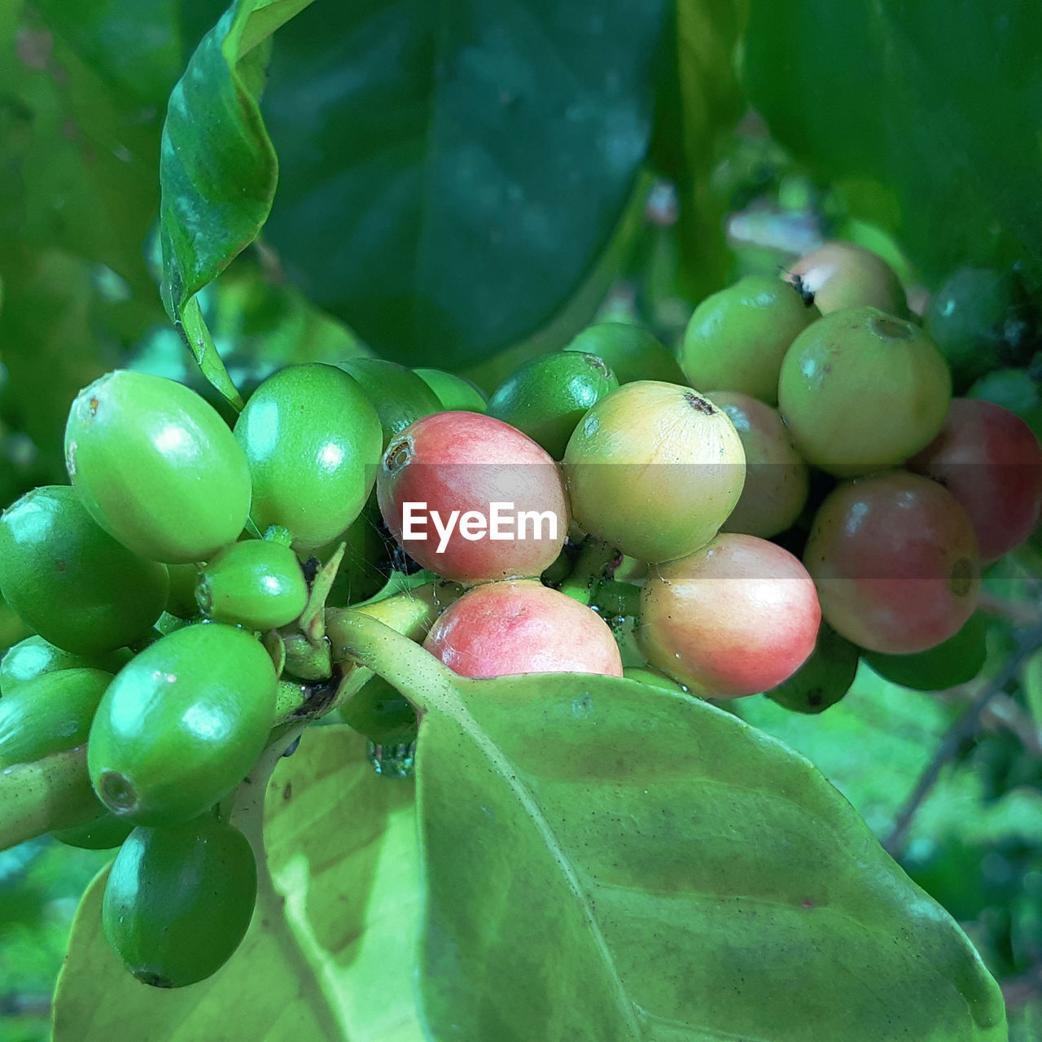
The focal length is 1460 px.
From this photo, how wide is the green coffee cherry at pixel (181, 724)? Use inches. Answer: 0.4 inches
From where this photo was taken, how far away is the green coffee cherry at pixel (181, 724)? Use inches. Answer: 4.0 inches
